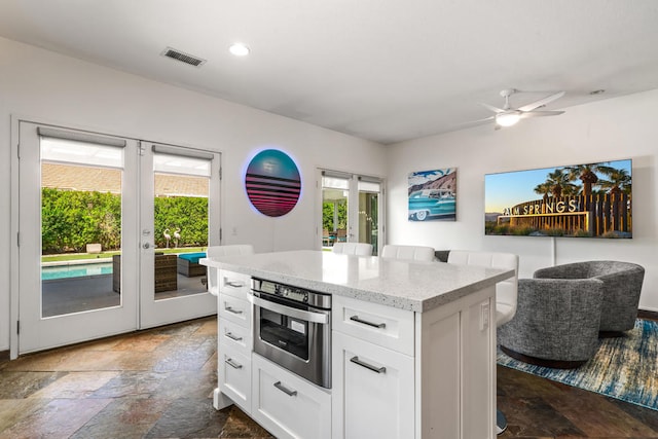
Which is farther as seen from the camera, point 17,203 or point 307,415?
point 17,203

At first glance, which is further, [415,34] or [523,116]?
[523,116]

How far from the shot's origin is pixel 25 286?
291 centimetres

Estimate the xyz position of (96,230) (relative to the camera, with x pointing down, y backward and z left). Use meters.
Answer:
(0.11, -3.31, 2.35)

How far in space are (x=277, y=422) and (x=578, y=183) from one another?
14.9ft

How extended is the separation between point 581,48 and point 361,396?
11.5ft

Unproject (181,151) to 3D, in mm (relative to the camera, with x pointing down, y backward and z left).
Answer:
(-793, -3828, 1723)

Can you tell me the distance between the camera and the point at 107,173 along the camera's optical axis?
3369 millimetres

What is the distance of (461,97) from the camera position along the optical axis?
4.09 meters

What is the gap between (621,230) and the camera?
395 cm

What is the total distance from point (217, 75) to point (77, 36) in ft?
3.87

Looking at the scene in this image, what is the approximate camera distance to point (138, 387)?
2.39m

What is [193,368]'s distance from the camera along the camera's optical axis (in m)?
2.70

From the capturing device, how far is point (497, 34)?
8.95 ft

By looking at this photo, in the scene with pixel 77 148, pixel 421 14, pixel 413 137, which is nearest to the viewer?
pixel 421 14

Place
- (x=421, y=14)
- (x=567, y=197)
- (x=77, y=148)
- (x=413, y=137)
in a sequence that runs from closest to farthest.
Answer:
(x=421, y=14) → (x=77, y=148) → (x=567, y=197) → (x=413, y=137)

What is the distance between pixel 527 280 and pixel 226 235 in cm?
334

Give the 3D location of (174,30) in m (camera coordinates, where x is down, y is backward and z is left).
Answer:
(-1.54, -2.67, 1.26)

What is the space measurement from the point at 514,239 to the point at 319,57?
3.86 meters

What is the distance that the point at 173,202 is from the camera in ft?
12.5

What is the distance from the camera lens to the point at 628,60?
315cm

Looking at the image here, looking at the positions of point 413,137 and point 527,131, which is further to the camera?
point 413,137

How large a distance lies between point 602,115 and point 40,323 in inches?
263
